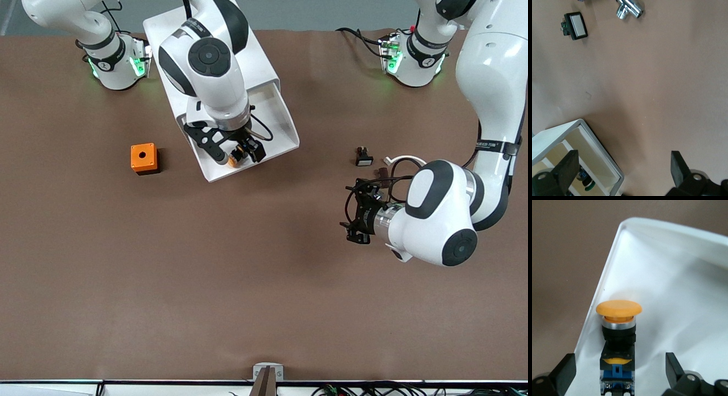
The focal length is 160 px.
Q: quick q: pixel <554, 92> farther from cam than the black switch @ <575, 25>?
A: Yes.
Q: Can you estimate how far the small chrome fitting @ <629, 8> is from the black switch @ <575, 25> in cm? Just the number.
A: 12.8
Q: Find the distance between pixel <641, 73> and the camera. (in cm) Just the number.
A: 32.8
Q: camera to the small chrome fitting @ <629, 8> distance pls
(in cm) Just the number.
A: 25.9
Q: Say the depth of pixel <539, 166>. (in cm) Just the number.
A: 43.0
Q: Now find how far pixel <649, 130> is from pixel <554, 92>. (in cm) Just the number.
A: 34.8
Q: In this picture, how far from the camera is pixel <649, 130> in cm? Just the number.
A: 39.8
